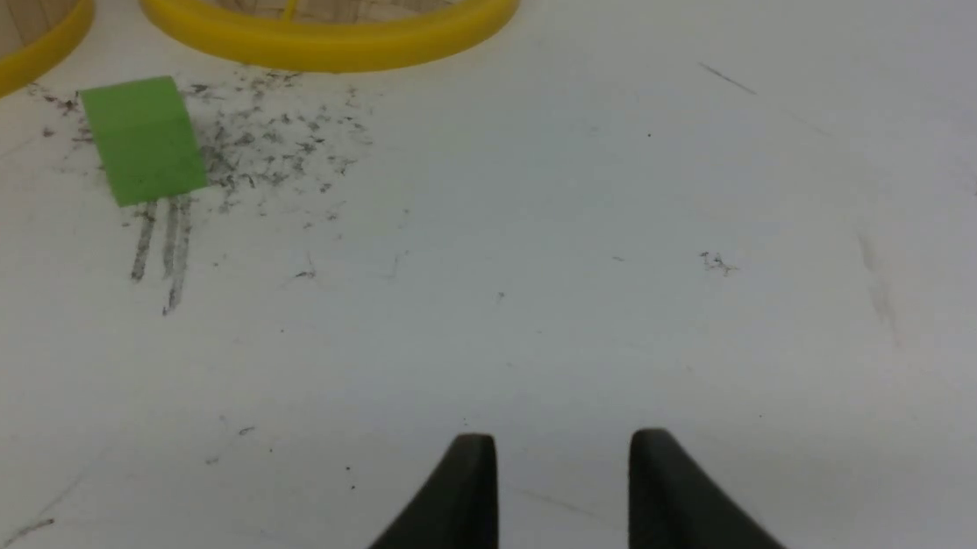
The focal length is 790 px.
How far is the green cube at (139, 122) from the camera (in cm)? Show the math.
True size ≈ 4.0 cm
Endpoints: (128, 81), (162, 198)
Size in the image = √((162 − 128)² + (198 − 81)²) = 122 px
Depth = focal length × true size ÷ size in the image = 790 × 4.0 ÷ 122 = 25.9 cm
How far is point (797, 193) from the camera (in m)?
0.311
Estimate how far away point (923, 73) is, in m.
0.379
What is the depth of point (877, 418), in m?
0.240
